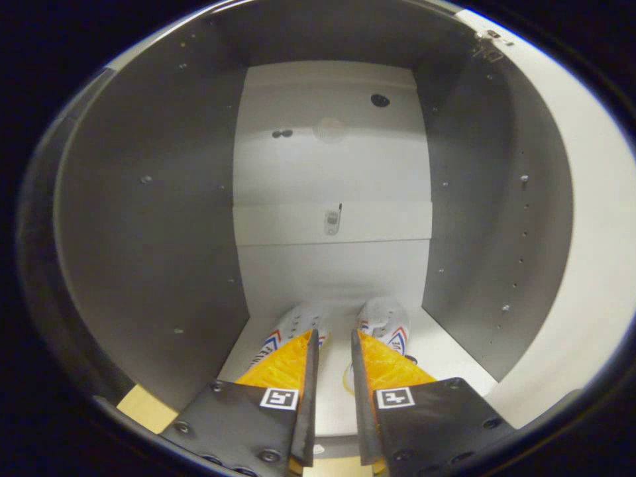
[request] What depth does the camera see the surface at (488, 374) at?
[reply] The surface at (488, 374) appears at a camera distance of 5.9 in.
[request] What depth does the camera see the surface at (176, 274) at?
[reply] The surface at (176, 274) appears at a camera distance of 7.1 in.
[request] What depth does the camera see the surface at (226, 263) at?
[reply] The surface at (226, 263) appears at a camera distance of 12.1 in.
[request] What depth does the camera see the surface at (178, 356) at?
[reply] The surface at (178, 356) appears at a camera distance of 5.8 in.
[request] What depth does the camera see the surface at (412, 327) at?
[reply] The surface at (412, 327) appears at a camera distance of 11.8 in.
